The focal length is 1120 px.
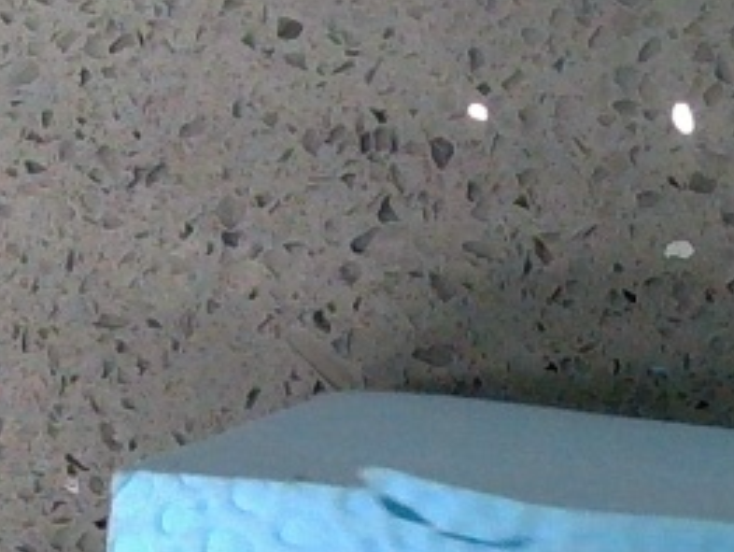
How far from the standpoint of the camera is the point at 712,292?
0.124 m

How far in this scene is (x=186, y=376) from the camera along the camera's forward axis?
0.135m

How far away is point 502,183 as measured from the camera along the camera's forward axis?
129mm

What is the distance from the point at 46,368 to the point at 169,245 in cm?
2.2

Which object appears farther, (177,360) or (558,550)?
(177,360)

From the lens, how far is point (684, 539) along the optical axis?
0.207 ft

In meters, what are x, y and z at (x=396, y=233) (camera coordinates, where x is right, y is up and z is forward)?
(0.003, 0.005, 0.131)

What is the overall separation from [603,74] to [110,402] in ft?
0.228

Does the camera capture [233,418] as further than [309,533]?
Yes

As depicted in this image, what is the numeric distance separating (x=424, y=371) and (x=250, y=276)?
24mm

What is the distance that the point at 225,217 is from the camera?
135 millimetres

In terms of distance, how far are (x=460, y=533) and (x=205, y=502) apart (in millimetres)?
16

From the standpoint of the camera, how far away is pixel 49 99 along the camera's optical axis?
0.457 feet

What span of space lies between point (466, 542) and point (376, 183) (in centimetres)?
7.2

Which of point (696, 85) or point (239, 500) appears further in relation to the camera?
point (696, 85)

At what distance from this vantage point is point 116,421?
136mm

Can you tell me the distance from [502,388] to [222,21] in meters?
0.054

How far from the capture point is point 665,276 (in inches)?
4.94

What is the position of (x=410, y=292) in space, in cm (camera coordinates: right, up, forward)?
(0.5, -0.2, 13.0)

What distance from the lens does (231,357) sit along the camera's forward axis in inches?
5.26

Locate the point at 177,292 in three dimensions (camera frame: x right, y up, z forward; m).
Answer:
(-0.023, -0.002, 0.135)
